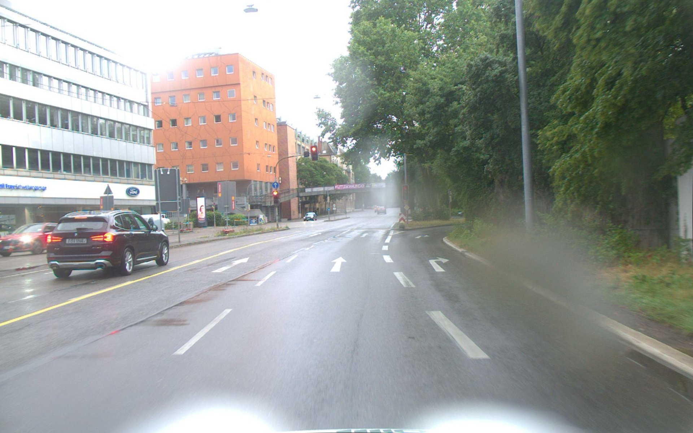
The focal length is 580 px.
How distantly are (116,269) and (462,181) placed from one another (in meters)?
21.4

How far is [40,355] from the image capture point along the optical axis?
6.40m

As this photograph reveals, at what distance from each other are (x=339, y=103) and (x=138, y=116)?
20409mm

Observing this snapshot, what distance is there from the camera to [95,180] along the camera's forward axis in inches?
2041

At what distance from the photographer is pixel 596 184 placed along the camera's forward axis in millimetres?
15041

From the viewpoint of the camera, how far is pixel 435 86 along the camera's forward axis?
95.8ft

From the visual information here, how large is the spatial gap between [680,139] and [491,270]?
17.6ft

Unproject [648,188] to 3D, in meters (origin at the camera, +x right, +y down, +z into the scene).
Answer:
(8.73, -0.70, 17.17)

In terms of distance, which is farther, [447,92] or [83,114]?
[83,114]

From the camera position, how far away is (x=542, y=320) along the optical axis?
824cm

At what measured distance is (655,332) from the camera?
7.14 m

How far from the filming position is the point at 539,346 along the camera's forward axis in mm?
6800

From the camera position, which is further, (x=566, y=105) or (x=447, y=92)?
(x=447, y=92)

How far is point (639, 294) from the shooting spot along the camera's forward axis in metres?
8.53

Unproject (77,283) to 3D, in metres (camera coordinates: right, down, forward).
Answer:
(-6.56, 1.59, 13.92)

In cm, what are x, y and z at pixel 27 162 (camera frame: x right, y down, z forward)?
(-2738, -407, 4913)

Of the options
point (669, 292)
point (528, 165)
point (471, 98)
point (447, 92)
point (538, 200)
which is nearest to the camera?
point (669, 292)

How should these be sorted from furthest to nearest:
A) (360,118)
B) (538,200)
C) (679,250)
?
(360,118) > (538,200) > (679,250)

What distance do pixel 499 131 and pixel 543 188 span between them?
539 cm

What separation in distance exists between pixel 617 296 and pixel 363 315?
3.95m

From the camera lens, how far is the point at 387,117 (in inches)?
2312

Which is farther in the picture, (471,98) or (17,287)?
(471,98)

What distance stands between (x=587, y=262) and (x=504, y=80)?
9435 mm
